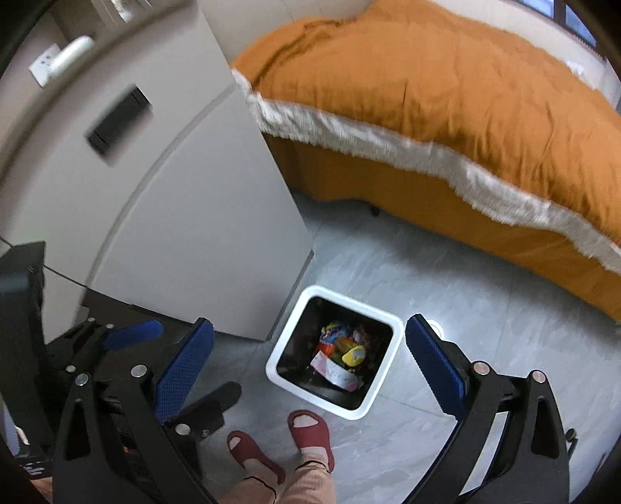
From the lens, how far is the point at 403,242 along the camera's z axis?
76.4 cm

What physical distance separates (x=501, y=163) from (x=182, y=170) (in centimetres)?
50.2

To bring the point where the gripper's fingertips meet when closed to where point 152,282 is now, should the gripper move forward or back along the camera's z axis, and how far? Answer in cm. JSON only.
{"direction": "forward", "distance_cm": 13.1}

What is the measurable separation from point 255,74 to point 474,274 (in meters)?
0.859

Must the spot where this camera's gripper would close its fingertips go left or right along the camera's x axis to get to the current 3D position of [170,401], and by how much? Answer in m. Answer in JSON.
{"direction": "left", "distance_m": 0.051}

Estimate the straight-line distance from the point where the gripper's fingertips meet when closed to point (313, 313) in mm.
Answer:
394

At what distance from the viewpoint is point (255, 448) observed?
0.566m

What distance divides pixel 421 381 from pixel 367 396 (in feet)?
1.104

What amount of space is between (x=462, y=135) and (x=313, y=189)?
490 millimetres

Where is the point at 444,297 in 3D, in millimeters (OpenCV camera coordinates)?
(425, 132, 656)

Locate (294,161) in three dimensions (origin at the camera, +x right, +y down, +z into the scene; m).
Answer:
(-0.045, -0.268, 0.640)

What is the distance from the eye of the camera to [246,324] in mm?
522

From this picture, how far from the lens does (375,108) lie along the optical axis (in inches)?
14.67

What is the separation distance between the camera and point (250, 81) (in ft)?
1.382

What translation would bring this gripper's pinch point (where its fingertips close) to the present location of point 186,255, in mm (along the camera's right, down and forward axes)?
(-175, -36, 175)

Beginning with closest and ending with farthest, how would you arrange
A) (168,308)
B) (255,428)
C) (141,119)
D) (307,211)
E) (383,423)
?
(141,119), (168,308), (383,423), (255,428), (307,211)

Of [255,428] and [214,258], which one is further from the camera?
[255,428]

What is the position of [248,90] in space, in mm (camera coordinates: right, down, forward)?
(-139, -372, 430)

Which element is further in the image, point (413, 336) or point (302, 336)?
point (302, 336)

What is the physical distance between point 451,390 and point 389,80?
19.55 inches

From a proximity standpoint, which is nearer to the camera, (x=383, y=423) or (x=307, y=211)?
(x=383, y=423)

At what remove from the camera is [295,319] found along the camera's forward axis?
0.446 metres

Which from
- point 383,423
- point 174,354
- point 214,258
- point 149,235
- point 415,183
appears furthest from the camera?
point 383,423

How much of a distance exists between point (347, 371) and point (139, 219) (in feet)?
1.845

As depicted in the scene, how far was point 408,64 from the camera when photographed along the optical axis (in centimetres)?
36.3

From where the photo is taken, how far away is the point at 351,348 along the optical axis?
576 millimetres

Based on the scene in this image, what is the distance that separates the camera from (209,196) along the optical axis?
0.310 metres
